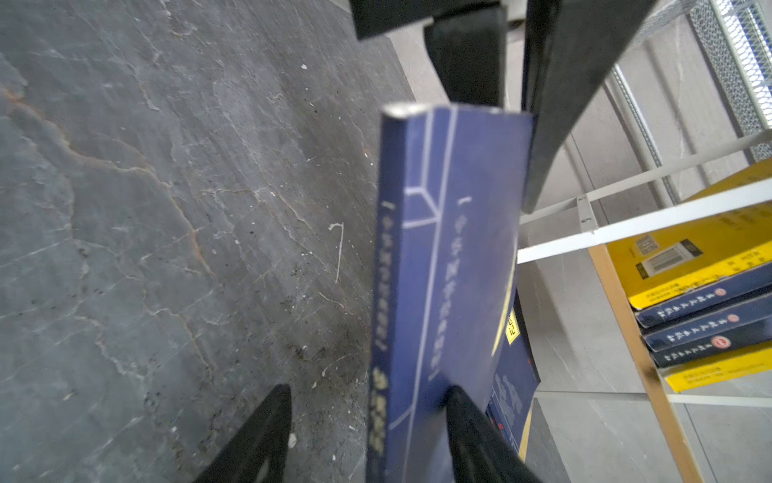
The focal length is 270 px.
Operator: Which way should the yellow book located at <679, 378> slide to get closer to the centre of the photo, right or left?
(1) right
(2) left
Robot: 2
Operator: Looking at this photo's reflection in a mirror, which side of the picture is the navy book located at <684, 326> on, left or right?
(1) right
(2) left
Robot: 2
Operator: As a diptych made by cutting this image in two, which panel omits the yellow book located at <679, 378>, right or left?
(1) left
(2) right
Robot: 1
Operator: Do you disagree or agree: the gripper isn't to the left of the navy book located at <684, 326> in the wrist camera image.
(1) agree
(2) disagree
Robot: 2
